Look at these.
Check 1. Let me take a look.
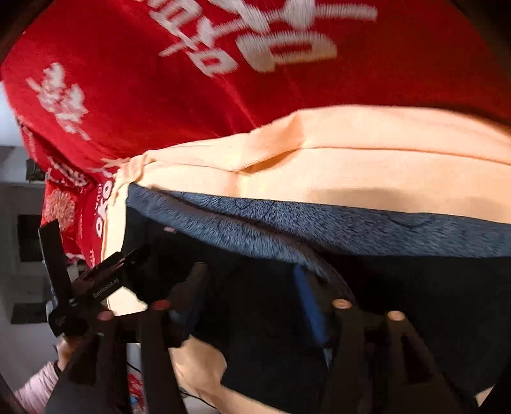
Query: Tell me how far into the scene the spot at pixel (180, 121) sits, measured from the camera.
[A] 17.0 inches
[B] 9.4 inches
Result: [B] 9.4 inches
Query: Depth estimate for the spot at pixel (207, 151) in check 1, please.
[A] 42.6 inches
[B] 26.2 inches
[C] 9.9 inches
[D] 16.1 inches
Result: [C] 9.9 inches
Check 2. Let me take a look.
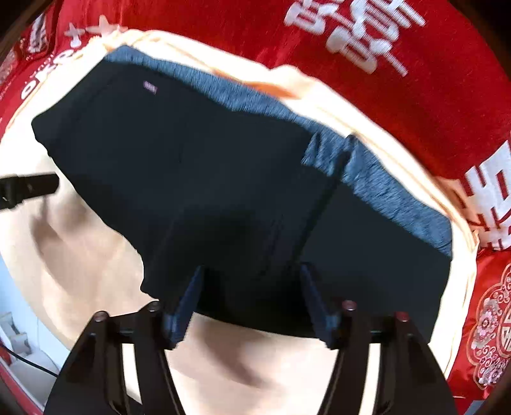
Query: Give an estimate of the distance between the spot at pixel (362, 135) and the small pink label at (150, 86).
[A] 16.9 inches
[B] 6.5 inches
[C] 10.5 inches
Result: [C] 10.5 inches
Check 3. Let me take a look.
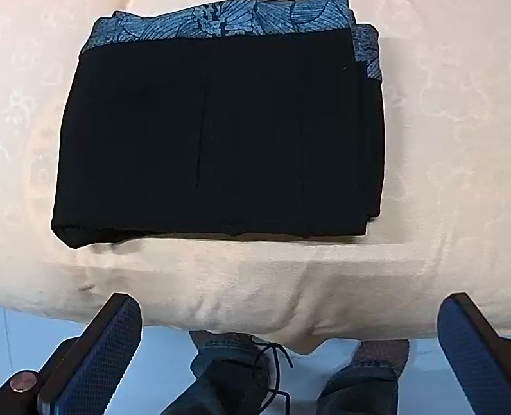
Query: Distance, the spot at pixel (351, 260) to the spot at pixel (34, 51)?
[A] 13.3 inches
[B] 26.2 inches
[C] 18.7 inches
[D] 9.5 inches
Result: [C] 18.7 inches
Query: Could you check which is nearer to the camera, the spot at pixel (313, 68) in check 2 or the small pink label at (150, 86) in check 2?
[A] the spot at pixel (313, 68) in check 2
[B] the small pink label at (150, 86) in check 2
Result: [B] the small pink label at (150, 86) in check 2
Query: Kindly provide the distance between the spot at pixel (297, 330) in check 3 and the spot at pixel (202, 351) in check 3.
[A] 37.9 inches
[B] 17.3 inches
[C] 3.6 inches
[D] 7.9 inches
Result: [B] 17.3 inches
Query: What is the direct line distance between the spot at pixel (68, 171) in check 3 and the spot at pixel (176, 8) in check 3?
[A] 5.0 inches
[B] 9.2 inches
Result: [B] 9.2 inches
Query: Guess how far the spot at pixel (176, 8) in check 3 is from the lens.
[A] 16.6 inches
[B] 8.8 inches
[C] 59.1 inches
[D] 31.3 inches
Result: [A] 16.6 inches
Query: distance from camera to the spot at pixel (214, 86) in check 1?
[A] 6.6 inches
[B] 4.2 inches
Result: [A] 6.6 inches
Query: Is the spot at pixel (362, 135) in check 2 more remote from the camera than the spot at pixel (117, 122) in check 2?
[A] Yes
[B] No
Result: [A] Yes
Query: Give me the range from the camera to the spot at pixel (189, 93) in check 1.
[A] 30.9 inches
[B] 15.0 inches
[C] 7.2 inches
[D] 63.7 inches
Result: [C] 7.2 inches
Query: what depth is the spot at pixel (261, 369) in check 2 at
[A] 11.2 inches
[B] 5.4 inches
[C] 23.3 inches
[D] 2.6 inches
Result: [B] 5.4 inches
